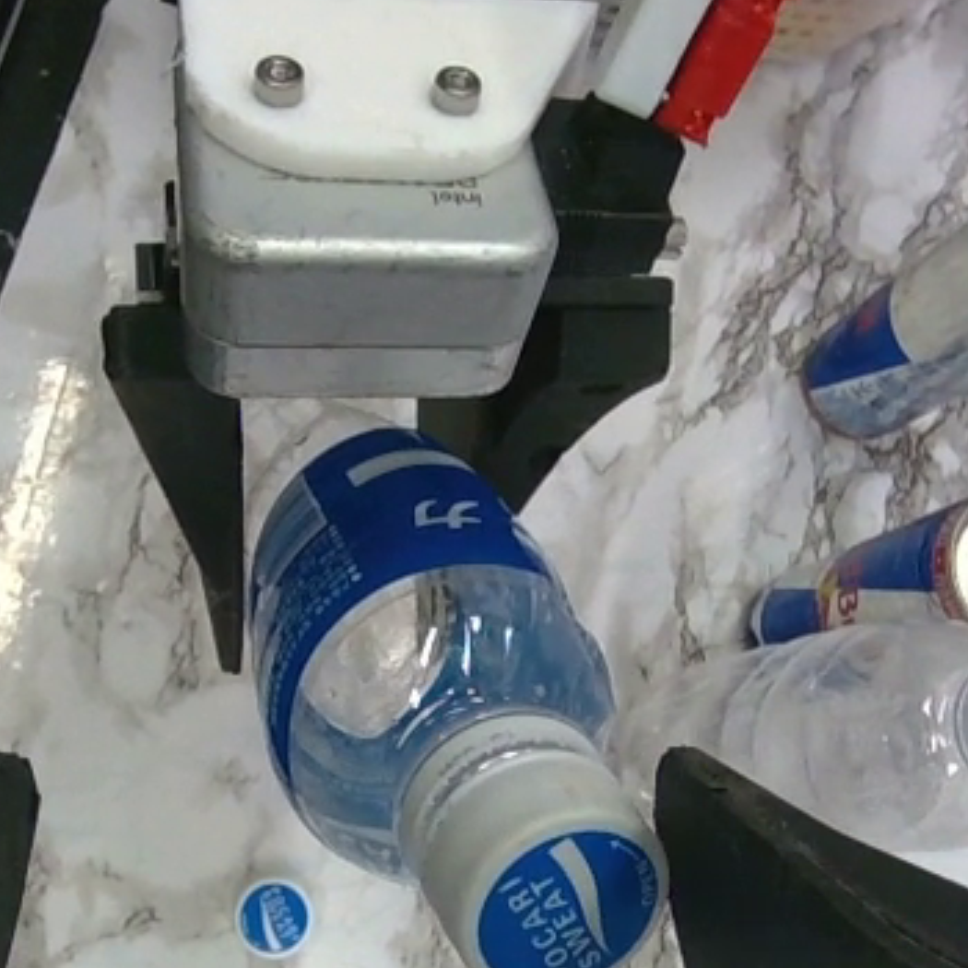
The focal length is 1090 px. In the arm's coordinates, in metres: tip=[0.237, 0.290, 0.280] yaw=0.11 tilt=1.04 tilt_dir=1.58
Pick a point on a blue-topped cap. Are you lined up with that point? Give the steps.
Blue-topped cap: at (568, 911)
Going straight down, the gripper lands at: (321, 784)
Error right in the image ≈ 0.026 m
Error up in the image ≈ -0.016 m
Image right, in the arm's axes = (cos(yaw), sin(yaw)) = (cos(0.11), sin(0.11)) = (0.994, 0.110)
Image up, in the arm's axes = (-sin(yaw), cos(yaw)) = (-0.110, 0.994)
Move = error right × image right + error up × image up = 0.026 × (0.994, 0.110) + (-0.016) × (-0.110, 0.994) = (0.028, -0.013) m
Target = tip + move = (0.237, 0.290) + (0.028, -0.013) = (0.265, 0.277) m
Distance to move = √(0.028² + (-0.013)²) = 0.031 m
Lined up (within 0.02 m)? 0.031 ≥ 0.02, so no
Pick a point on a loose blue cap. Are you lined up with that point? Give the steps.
Loose blue cap: at (275, 919)
Going straight down, the gripper lands at: (321, 784)
Error right in the image ≈ 0.008 m (measured parallel to the ground, though from here the point appears left of the landing spot)
Error up in the image ≈ -0.041 m
Image right, in the arm's axes = (cos(yaw), sin(yaw)) = (cos(0.11), sin(0.11)) = (0.994, 0.110)
Image up, in the arm's axes = (-sin(yaw), cos(yaw)) = (-0.110, 0.994)
Move = error right × image right + error up × image up = 0.008 × (0.994, 0.110) + (-0.041) × (-0.110, 0.994) = (0.012, -0.040) m
Target = tip + move = (0.237, 0.290) + (0.012, -0.040) = (0.249, 0.250) m
Distance to move = √(0.012² + (-0.040)²) = 0.042 m
Lined up (within 0.02 m)? 0.042 ≥ 0.02, so no
